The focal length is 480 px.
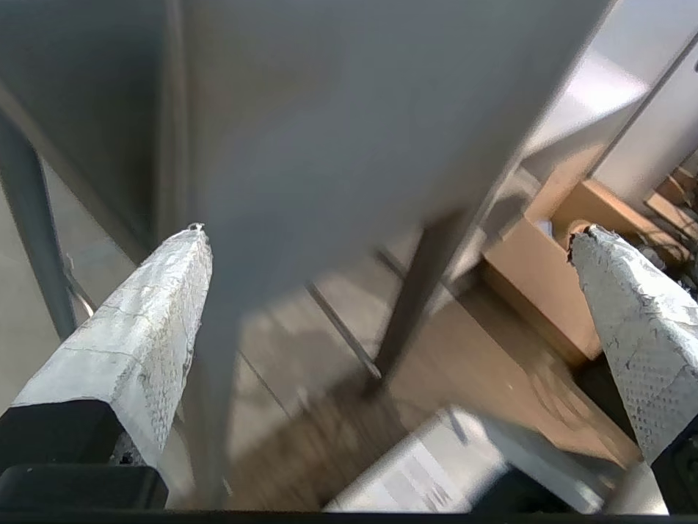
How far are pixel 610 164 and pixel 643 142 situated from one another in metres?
0.087

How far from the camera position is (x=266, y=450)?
2.634 feet

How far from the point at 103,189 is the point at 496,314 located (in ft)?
3.217

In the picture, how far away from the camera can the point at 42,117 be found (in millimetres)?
370

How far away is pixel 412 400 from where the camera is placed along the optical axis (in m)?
0.939

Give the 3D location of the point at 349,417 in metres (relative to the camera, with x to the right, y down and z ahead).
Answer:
(0.001, 0.288, 0.881)

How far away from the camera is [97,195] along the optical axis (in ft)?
1.113

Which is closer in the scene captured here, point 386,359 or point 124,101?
point 124,101

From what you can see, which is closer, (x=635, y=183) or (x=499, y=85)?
(x=499, y=85)

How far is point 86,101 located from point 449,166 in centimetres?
30.2

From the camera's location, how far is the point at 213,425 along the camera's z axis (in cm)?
40.9

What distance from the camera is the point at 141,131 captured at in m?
0.389

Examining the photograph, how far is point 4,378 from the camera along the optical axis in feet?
2.510

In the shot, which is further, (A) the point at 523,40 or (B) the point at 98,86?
(B) the point at 98,86

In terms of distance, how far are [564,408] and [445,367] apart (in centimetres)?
27.7

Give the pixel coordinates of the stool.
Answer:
(321,108)

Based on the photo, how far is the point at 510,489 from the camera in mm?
584

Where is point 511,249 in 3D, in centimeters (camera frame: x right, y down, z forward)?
(34.7, -2.7, 101.3)
